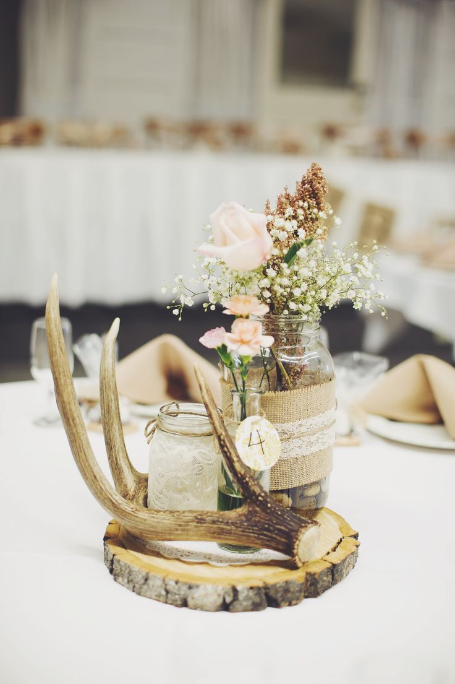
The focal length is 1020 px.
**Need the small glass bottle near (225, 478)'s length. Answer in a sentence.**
I'd put the small glass bottle near (225, 478) at 139 millimeters.

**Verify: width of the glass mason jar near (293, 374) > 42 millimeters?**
yes

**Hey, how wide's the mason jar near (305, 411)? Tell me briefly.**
Approximately 97 millimeters.

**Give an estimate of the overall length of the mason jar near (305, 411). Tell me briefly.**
172 millimeters end to end.

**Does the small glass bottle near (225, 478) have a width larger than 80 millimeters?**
no

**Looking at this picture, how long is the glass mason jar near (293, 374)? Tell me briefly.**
Roughly 171 millimeters.

